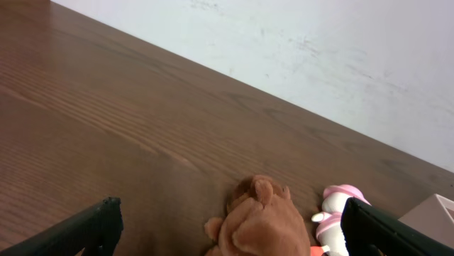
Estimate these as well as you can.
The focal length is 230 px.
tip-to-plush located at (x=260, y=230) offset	right 2.6 cm / down 7.9 cm / forward 5.6 cm
